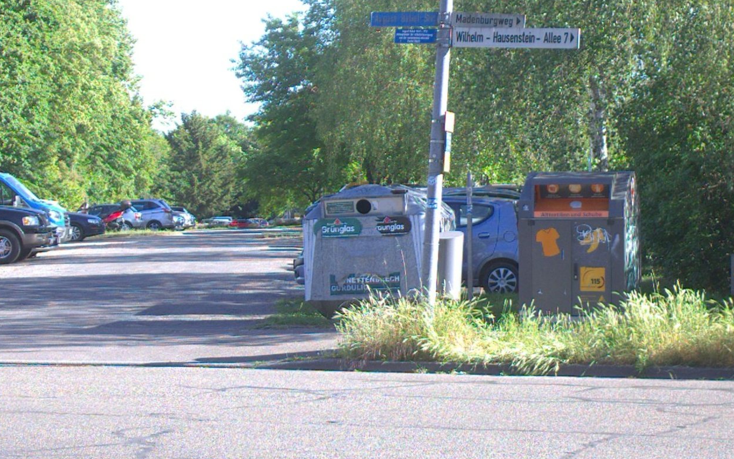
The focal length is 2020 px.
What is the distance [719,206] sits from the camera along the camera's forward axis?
2695 centimetres

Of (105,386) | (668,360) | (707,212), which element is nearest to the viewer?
(105,386)

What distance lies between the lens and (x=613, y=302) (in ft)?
74.7

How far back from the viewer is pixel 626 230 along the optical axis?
2269 cm

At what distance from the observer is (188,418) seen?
1446cm

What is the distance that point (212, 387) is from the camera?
1759 cm

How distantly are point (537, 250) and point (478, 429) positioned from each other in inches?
565

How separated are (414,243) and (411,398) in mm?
7160

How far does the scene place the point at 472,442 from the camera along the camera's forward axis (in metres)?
12.9

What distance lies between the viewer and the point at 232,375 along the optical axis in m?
19.3

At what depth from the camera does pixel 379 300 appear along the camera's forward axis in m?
20.5

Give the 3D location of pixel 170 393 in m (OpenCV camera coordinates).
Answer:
(-1.65, 1.37, 16.87)

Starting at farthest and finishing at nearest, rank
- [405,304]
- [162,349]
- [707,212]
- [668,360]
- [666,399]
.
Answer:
[707,212] > [162,349] > [405,304] > [668,360] > [666,399]

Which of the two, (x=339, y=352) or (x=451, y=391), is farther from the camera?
(x=339, y=352)

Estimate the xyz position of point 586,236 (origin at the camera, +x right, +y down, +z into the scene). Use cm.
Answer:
(248, 8, 2278)

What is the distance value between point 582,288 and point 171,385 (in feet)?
21.8

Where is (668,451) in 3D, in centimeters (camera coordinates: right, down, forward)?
(184, 135, 1233)

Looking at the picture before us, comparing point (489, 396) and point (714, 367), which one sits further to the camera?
point (714, 367)

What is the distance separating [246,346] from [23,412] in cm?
713

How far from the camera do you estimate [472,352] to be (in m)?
19.7

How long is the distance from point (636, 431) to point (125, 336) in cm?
1108

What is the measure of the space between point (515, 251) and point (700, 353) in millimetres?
9054

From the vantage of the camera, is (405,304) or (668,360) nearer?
(668,360)
